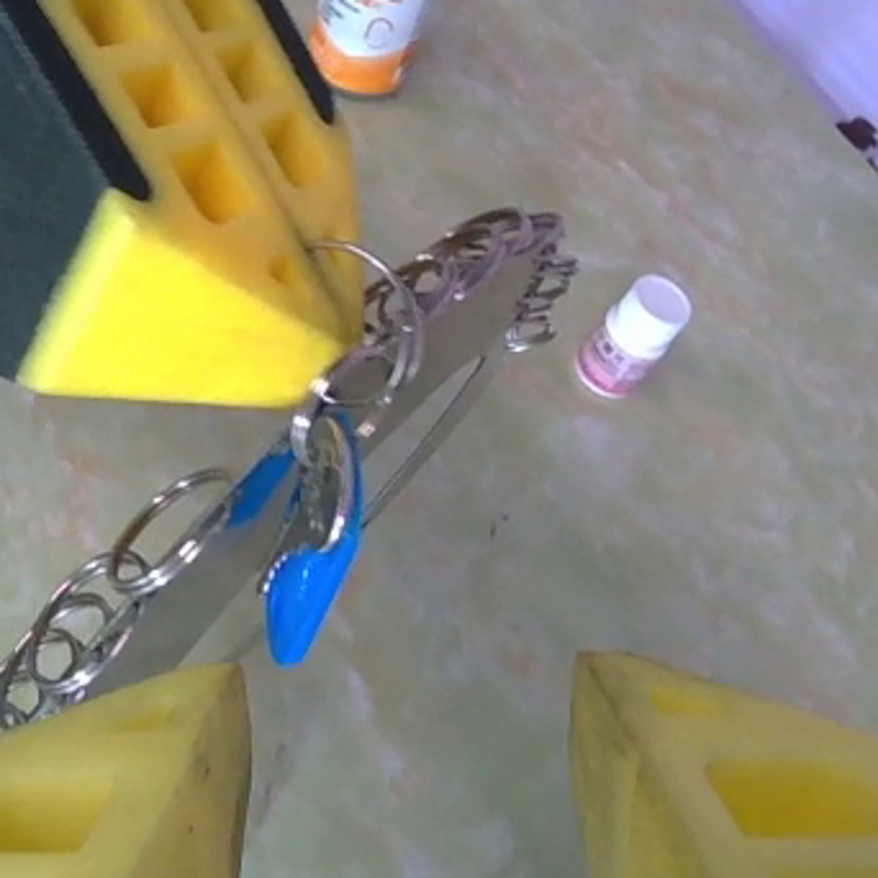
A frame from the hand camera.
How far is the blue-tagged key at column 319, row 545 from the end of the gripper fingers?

4.8 cm

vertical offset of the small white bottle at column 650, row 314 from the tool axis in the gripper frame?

Down: 9.0 cm

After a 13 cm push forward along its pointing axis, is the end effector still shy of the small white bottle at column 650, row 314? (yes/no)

Yes

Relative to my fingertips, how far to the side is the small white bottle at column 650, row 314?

Right: 9.8 cm

